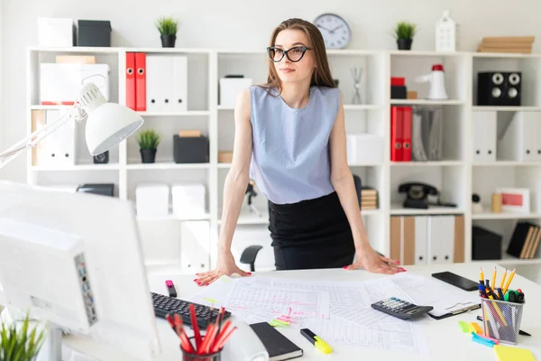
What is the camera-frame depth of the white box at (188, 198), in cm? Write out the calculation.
Edges: (171, 200), (205, 200)
True size parallel to the image plane ~ 22.8 cm
Apparent size = 205 - 171 = 34 px
Focal length ~ 530 px
Depth = focal length * true size / apparent size = 530 * 22.8 / 34 = 355.4 cm
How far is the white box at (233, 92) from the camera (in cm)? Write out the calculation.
Edges: (219, 83), (252, 83)
True size parallel to the image plane ~ 22.3 cm
Apparent size = 252 - 219 = 33 px
Depth = focal length * true size / apparent size = 530 * 22.3 / 33 = 358.2 cm
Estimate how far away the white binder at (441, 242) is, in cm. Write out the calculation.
Edges: (442, 215), (441, 263)
True size parallel to the image plane ~ 33.4 cm
Apparent size = sqrt((442 - 441)**2 + (263 - 215)**2) = 48 px
Depth = focal length * true size / apparent size = 530 * 33.4 / 48 = 368.8 cm
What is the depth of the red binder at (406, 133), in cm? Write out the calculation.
Edges: (407, 105), (406, 161)
True size parallel to the image plane ~ 38.4 cm
Apparent size = sqrt((407 - 406)**2 + (161 - 105)**2) = 56 px
Depth = focal length * true size / apparent size = 530 * 38.4 / 56 = 363.4 cm
